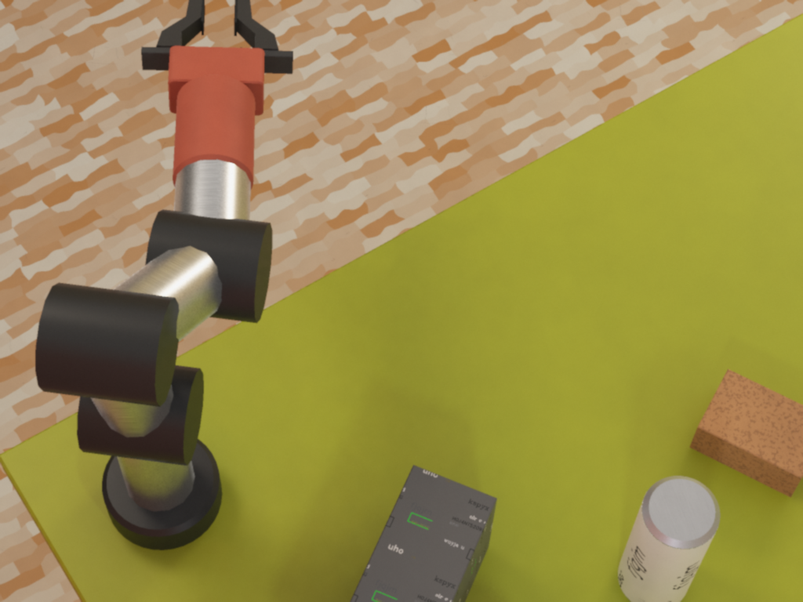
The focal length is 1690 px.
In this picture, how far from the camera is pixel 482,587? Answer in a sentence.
I'd estimate 1.25 meters.

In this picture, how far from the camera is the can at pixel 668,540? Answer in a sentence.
I'd estimate 1.13 meters.

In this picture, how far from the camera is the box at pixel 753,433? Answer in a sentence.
I'd estimate 1.28 meters.

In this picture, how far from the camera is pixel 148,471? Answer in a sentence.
I'd estimate 1.18 meters.

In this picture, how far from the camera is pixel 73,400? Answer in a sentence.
I'd estimate 2.10 meters.

